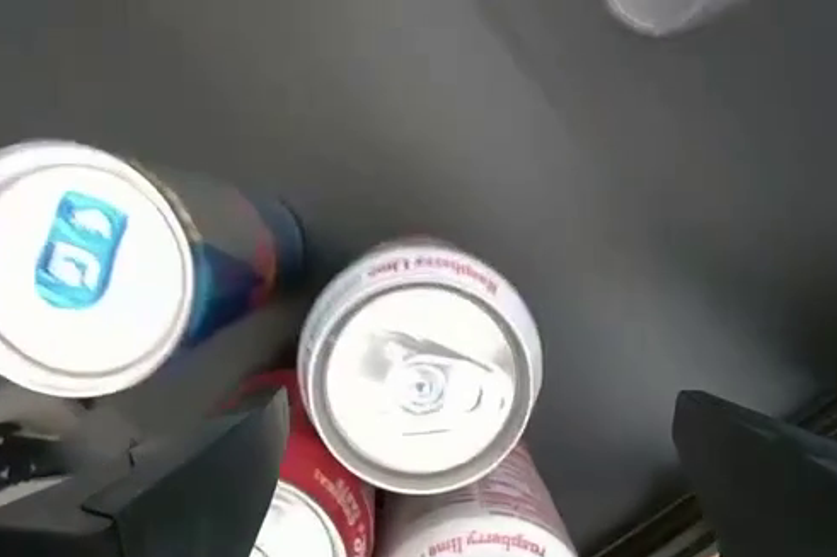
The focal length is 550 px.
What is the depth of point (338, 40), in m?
0.237
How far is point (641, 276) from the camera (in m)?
0.258
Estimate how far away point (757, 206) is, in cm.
25.3
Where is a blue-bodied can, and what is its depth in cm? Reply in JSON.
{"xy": [82, 280], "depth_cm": 12.0}
